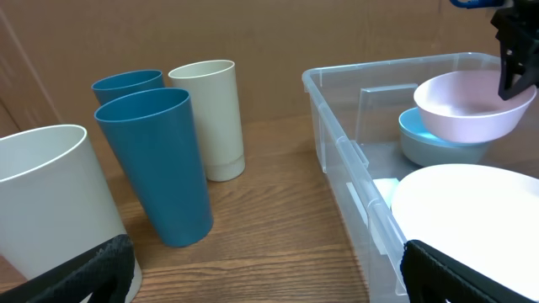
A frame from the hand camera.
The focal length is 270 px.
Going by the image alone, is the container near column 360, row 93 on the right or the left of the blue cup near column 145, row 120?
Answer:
right
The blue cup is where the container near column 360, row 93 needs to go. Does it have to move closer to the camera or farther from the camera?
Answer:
closer
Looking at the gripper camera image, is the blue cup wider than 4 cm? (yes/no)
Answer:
Yes.
